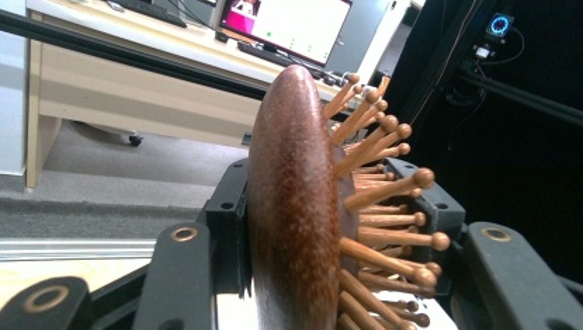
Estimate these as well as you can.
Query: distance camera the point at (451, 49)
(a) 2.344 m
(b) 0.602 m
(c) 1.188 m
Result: c
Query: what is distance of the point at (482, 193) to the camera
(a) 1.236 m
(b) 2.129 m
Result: a
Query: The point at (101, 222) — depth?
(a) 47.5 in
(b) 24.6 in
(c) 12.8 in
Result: a
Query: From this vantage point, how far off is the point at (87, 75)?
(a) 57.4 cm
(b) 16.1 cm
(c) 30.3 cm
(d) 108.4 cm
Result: d
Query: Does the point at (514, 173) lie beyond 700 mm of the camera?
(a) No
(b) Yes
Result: b
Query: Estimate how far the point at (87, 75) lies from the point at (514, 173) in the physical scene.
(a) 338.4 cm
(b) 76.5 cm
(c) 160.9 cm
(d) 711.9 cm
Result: c
